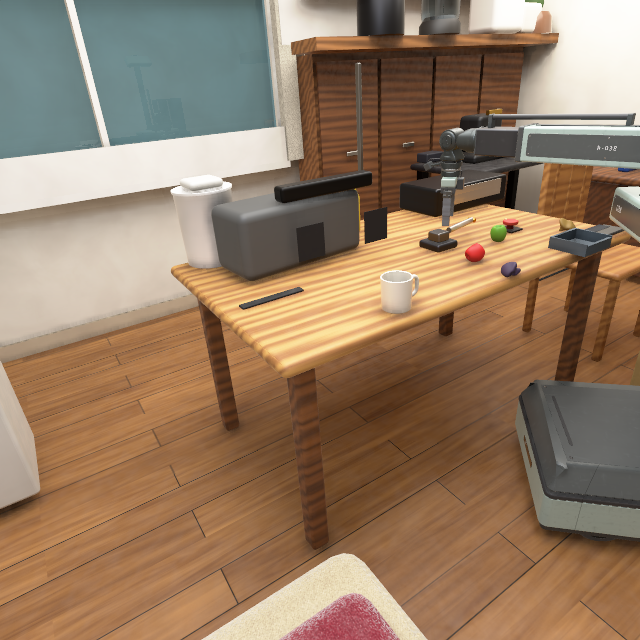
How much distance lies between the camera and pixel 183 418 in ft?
6.652

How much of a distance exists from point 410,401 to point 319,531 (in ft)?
2.663

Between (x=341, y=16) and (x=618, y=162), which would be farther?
(x=341, y=16)

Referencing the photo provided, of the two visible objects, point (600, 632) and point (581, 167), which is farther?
point (581, 167)

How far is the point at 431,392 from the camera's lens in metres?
2.079

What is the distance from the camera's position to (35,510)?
5.317 feet

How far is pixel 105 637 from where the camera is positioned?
122.2cm

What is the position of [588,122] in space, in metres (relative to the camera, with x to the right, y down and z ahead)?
(1.896, -1.395, 3.263)

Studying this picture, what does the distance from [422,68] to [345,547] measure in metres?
2.874

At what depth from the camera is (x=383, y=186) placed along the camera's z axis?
316.1cm

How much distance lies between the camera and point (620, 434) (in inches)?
54.68

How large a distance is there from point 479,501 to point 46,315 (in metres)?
2.432

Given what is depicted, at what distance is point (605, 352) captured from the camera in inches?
89.65

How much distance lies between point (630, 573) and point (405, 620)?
0.820 meters

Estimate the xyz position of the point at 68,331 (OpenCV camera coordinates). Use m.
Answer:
(-1.469, 0.067, 2.699)

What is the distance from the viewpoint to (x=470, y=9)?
2.960 m

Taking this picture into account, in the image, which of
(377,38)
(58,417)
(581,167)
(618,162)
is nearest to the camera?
(618,162)

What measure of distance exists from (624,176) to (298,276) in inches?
96.13

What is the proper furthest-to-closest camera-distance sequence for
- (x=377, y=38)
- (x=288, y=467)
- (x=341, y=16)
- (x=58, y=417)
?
(x=341, y=16) > (x=377, y=38) > (x=58, y=417) > (x=288, y=467)

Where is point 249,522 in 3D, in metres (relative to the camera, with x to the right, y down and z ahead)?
(-0.232, 0.665, 1.518)

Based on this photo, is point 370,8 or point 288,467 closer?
point 288,467

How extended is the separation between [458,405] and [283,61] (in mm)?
2145

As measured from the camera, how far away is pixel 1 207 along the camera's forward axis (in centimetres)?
221.2
